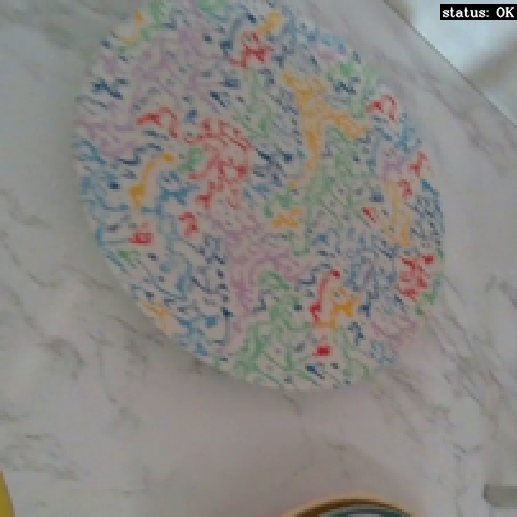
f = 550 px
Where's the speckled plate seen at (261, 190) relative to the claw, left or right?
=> left
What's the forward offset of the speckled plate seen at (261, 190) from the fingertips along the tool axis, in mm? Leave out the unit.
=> 258
